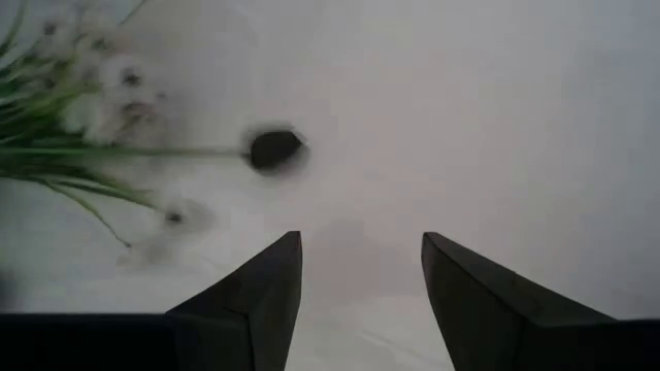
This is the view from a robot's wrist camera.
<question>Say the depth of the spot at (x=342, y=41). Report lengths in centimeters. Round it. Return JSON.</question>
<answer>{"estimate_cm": 29}</answer>
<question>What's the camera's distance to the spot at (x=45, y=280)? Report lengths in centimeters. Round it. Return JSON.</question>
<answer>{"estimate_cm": 27}</answer>
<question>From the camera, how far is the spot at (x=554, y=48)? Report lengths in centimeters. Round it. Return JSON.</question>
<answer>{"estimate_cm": 28}</answer>
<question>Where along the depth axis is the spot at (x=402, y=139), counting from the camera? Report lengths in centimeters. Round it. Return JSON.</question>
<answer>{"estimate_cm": 27}</answer>
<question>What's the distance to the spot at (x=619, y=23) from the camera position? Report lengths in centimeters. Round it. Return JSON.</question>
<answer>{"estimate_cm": 28}</answer>
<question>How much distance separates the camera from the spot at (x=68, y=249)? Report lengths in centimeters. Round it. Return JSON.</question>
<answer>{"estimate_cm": 27}</answer>
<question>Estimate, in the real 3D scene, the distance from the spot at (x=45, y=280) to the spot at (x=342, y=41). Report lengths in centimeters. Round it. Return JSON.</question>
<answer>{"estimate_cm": 31}</answer>
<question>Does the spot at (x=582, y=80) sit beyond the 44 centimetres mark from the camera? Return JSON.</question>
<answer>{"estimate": false}</answer>
